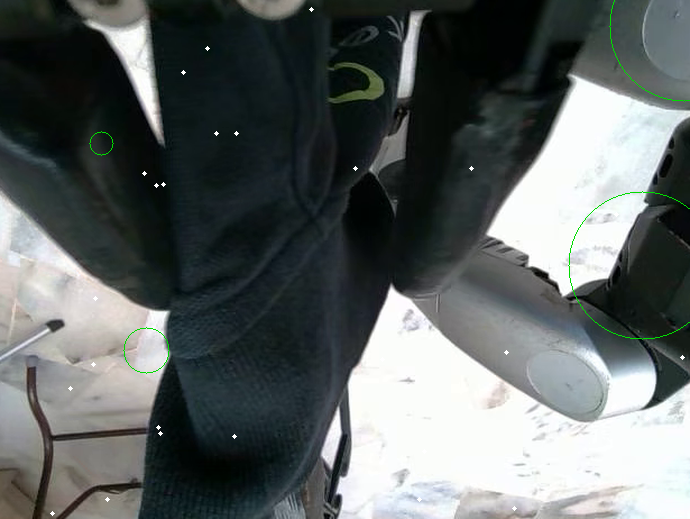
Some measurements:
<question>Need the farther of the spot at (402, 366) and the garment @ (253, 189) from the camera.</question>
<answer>the spot at (402, 366)</answer>
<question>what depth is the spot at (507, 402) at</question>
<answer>roughly 49.4 in</answer>
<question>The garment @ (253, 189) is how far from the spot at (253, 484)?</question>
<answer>roughly 2.2 in</answer>
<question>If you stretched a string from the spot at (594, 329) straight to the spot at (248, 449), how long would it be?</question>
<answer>roughly 10.5 in</answer>
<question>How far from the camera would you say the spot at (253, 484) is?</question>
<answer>roughly 3.4 in</answer>
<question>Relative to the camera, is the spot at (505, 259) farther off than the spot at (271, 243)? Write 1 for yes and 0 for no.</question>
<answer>1</answer>
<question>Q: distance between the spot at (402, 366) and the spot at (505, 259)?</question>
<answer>roughly 34.2 in</answer>
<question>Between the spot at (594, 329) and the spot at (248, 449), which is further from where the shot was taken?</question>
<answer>the spot at (594, 329)</answer>
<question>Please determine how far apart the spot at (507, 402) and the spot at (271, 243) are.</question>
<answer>roughly 52.2 in</answer>
